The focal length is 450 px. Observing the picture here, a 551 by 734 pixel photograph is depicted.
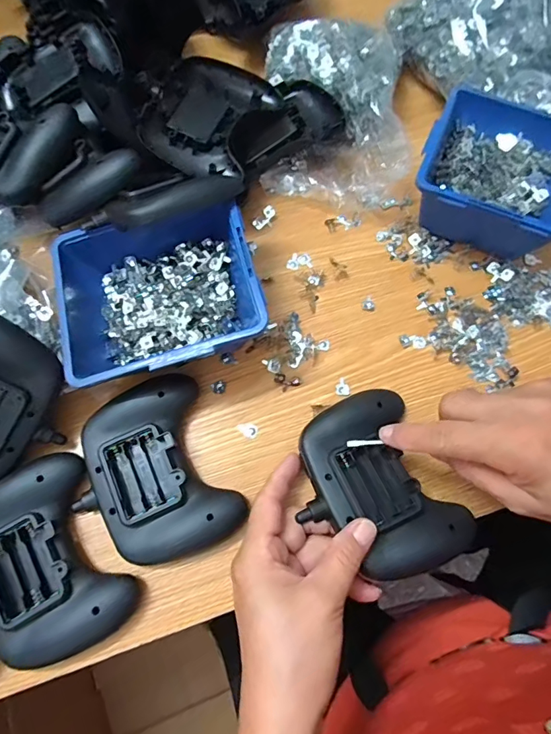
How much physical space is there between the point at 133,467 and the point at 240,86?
0.327 metres

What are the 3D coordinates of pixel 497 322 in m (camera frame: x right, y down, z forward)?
(0.179, -0.036, 0.360)

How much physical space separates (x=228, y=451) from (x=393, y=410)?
0.404ft

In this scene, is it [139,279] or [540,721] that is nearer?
[540,721]

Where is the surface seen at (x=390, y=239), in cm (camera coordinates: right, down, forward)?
(9.9, -11.0, 38.6)

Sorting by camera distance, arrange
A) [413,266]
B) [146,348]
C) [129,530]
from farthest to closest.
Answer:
[413,266], [146,348], [129,530]

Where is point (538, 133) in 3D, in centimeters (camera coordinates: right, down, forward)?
(22.7, -20.2, 38.7)

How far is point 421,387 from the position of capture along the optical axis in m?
0.345

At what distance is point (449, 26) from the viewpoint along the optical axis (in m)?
0.381

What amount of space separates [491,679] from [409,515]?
10.4 cm

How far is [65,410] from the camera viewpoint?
323mm

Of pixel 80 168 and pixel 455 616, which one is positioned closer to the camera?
pixel 80 168

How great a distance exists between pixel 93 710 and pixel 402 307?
97.1 cm

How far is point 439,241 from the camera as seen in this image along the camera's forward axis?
0.385 m

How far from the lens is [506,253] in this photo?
0.380 meters

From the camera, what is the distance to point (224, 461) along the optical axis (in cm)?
32.2

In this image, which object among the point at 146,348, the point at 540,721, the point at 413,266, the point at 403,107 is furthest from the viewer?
the point at 403,107

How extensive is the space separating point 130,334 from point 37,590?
0.584ft

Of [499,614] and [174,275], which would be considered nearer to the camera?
[174,275]

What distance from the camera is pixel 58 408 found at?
12.63 inches

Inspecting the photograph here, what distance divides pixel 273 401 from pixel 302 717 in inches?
7.47

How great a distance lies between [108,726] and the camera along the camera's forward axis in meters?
0.877

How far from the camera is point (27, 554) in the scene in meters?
0.290
